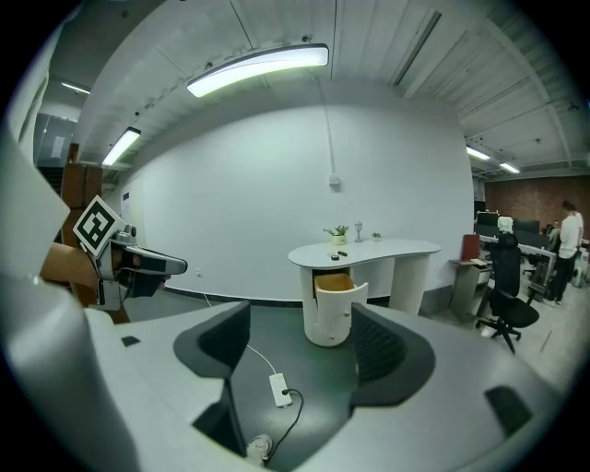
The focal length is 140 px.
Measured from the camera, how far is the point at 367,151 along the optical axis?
1186 millimetres

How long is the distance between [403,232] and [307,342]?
1.400 m

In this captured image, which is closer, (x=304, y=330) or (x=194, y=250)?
(x=304, y=330)

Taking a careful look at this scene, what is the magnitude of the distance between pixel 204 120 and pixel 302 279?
2270 millimetres

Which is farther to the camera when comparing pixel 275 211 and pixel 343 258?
pixel 275 211

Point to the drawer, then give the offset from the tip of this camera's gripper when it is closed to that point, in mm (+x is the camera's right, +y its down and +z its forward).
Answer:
(335, 286), offset (258, 295, 811)

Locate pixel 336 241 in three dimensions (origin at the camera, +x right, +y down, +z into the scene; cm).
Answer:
(32.0, 4.4, 117.2)

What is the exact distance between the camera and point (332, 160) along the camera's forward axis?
124.1 centimetres

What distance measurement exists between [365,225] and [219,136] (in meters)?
1.927

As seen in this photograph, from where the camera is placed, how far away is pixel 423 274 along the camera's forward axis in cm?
85.6

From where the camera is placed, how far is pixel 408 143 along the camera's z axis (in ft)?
3.626

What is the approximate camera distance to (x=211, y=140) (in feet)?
4.423

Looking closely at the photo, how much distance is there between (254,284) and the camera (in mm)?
1528

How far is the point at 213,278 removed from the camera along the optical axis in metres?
1.599

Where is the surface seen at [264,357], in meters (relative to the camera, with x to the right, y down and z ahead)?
(-0.273, 0.961, 0.883)

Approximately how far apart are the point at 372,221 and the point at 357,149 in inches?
28.89

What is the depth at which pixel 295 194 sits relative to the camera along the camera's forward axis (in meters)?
1.330

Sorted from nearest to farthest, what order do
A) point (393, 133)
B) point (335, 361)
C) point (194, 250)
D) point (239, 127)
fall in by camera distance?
point (335, 361) < point (393, 133) < point (239, 127) < point (194, 250)
